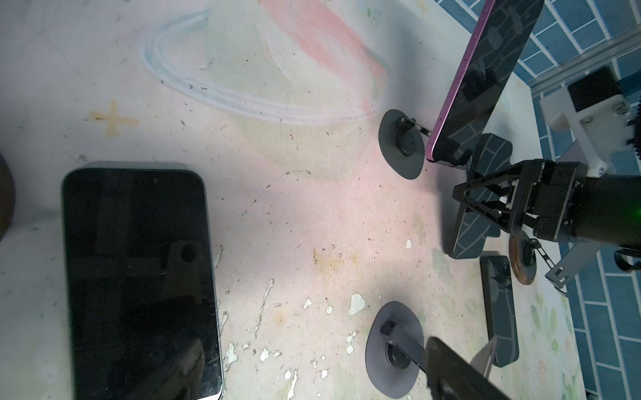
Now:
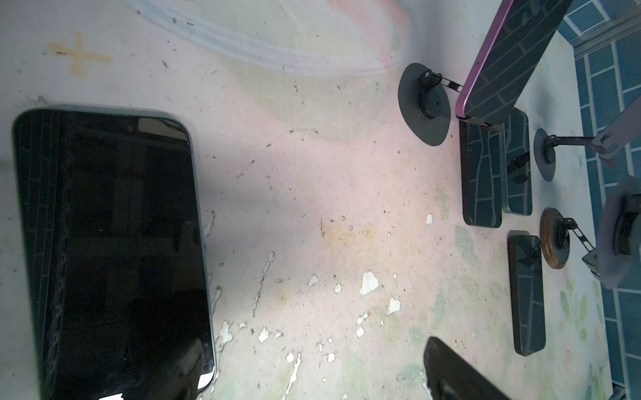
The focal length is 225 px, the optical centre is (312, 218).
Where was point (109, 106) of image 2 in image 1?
[137, 160]
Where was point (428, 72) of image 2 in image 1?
[403, 118]
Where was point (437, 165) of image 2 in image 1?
[414, 196]
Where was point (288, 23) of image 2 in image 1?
[284, 83]
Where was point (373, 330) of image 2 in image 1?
[361, 347]
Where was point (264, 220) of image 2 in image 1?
[264, 251]
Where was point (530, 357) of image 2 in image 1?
[506, 368]
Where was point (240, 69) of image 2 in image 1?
[244, 123]
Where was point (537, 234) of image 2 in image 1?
[506, 254]
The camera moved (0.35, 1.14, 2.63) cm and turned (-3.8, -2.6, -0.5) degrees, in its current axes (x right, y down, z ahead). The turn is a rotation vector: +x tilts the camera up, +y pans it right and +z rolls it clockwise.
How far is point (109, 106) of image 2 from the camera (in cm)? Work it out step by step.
In image 1: (137, 160)
Lens distortion: small, but non-square pixels can throw off triangulation
Depth ≈ 12.5 cm
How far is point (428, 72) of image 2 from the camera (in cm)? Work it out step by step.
In image 1: (403, 118)
Lens distortion: small, but non-square pixels can throw off triangulation
Depth ≈ 24.4 cm
